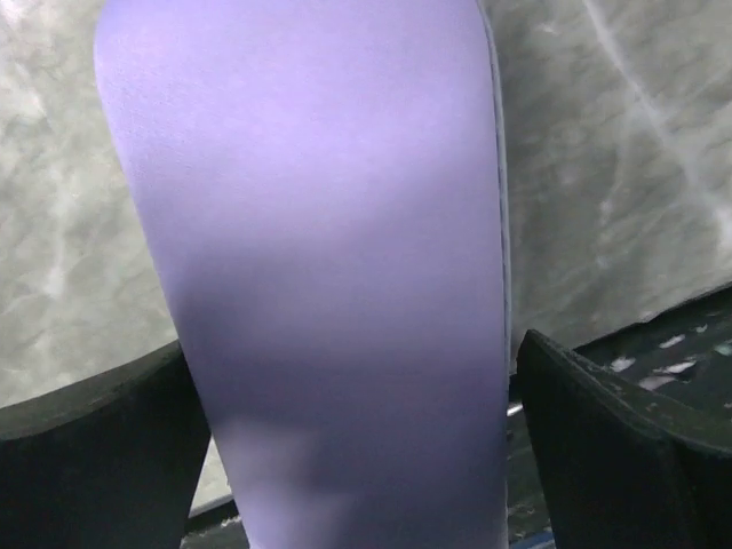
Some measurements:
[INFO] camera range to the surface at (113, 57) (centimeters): 8.1
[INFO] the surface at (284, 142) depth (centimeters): 8.3
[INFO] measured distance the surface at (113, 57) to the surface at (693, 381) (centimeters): 17.6
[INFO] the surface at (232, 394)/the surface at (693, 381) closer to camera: surface at (232, 394)
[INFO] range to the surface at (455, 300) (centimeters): 9.4
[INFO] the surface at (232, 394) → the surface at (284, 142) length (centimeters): 5.4
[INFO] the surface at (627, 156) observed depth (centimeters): 12.7
